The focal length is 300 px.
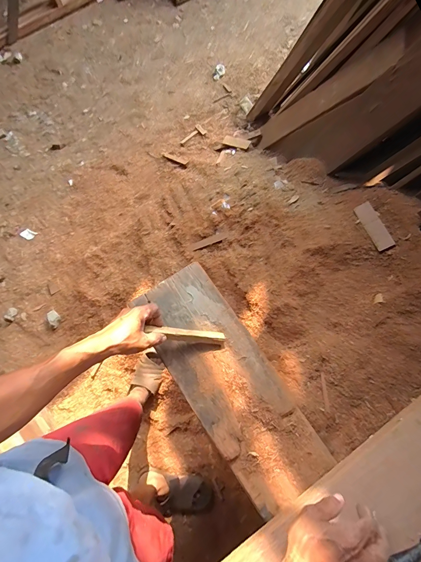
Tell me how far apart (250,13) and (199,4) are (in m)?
0.360

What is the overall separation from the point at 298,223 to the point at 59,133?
1.542 meters

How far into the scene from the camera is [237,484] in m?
1.123

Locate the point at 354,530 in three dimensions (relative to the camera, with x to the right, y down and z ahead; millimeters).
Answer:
(198, 342, 416)

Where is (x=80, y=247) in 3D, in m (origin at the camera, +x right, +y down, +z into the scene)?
(-0.649, -0.169, 1.513)

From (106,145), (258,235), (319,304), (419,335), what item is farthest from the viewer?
(106,145)

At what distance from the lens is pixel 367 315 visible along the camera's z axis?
827mm

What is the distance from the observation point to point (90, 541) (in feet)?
1.050

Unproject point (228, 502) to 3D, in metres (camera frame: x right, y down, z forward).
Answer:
(0.064, 0.809, 1.108)

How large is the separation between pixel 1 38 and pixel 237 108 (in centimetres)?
161.6

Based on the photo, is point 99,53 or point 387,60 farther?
point 99,53

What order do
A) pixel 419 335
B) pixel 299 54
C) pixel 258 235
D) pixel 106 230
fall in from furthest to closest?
pixel 106 230 → pixel 299 54 → pixel 258 235 → pixel 419 335

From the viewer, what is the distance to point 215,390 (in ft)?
2.036

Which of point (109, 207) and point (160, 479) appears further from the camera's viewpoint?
point (109, 207)

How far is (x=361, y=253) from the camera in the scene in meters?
0.898

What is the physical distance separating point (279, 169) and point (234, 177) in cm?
18.4

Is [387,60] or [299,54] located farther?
[299,54]

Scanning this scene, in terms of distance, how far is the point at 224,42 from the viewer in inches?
75.57

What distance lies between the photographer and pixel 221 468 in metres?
1.162

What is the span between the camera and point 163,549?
70.3 centimetres

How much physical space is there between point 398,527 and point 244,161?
4.198ft

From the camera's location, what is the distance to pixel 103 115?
1776 mm

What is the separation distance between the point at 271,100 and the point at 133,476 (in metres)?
1.790
